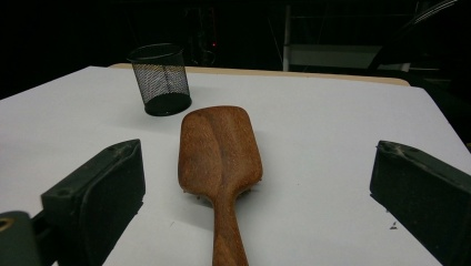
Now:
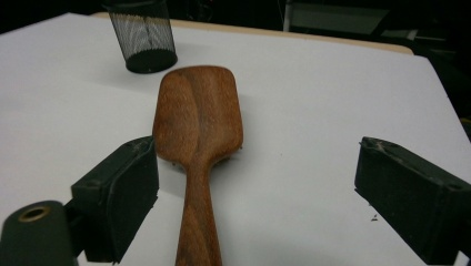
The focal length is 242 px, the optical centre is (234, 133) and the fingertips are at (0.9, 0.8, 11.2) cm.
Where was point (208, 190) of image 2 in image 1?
[235, 220]
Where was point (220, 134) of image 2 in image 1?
[242, 167]
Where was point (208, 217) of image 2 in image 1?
[238, 245]
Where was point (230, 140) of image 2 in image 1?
[251, 172]
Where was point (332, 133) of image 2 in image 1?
[344, 162]
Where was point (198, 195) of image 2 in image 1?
[227, 225]
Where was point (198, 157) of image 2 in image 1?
[223, 189]
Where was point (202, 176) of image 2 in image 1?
[229, 207]
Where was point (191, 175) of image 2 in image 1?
[219, 206]
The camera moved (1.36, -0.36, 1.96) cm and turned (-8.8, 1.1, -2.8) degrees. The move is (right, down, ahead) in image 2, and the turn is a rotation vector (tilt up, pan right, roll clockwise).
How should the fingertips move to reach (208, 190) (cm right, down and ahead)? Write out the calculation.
In image 1: (235, 220)
Lens distortion: small
With the camera's turn undone = (235, 220) rotated by (8.8, -1.1, 2.8) degrees = (227, 180)
Parallax in x = 227 - 208 = 19 px
Pixels from centre = 227 - 234 = -7 px
Depth = (focal length * move right - pixels from centre * move ahead) / parallax = (242 * 1.36 - (-7) * 1.96) / 19 = (329.12 - (-13.72)) / 19 = 342.84 / 19 = 18.0 cm
Right of the camera = (x - centre x) * depth / focal length = (208 - 234) * 18.0 / 242 = -1.9 cm
Down from the camera = (y - centre y) * depth / focal length = (190 - 133) * 18.0 / 242 = 4.2 cm
Offset = (right, down, depth) - fingertips = (-1.9, 4.2, 18.0) - (0.9, 0.8, 11.2) = (-2.8, 3.4, 6.8) cm
Between the fingers? no
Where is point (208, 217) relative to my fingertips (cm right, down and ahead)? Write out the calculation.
In image 1: (238, 245)
Lens distortion: small
With the camera's turn undone = (238, 245) rotated by (8.8, -1.1, 2.8) degrees = (229, 203)
Parallax in x = 229 - 208 = 21 px
Pixels from centre = 229 - 234 = -5 px
Depth = (focal length * move right - pixels from centre * move ahead) / parallax = (242 * 1.36 - (-5) * 1.96) / 21 = (329.12 - (-9.8)) / 21 = 338.92 / 21 = 16.1 cm
Right of the camera = (x - centre x) * depth / focal length = (208 - 234) * 16.1 / 242 = -1.7 cm
Down from the camera = (y - centre y) * depth / focal length = (217 - 133) * 16.1 / 242 = 5.6 cm
Offset = (right, down, depth) - fingertips = (-1.7, 5.6, 16.1) - (0.9, 0.8, 11.2) = (-2.6, 4.8, 4.9) cm
Between the fingers? no
